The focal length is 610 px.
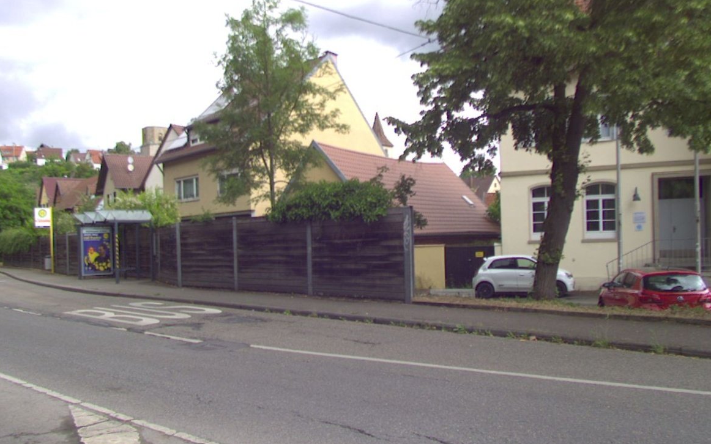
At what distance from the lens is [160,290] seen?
18757 millimetres

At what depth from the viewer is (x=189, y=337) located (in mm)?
10425

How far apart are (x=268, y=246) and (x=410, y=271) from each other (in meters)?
4.71

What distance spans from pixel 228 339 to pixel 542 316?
553cm

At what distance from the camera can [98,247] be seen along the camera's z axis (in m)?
25.5

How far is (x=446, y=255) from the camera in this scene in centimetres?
2652

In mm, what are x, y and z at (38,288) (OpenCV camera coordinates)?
(-12954, 2625, 23873)

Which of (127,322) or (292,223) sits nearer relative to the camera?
(127,322)

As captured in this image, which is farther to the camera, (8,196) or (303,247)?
(8,196)

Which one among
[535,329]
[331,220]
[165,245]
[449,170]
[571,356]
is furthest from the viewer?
[449,170]

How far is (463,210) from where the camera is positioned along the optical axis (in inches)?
1403

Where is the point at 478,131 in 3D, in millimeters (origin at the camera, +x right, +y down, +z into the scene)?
(3033, -2195, 15637)

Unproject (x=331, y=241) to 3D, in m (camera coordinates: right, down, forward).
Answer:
(-0.59, 0.45, 14.81)

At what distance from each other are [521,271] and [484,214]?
14991 mm

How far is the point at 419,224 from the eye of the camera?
15525 millimetres

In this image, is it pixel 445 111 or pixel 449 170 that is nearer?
pixel 445 111

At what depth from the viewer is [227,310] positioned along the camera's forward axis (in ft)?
46.1

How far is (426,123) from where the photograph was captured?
50.6 feet

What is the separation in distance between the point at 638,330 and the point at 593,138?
343 inches

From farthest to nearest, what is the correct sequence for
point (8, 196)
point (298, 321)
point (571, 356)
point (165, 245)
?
point (8, 196) > point (165, 245) > point (298, 321) > point (571, 356)

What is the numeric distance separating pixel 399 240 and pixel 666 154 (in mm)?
14950

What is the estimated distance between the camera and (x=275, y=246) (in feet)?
53.2

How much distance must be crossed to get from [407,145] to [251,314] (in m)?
5.92
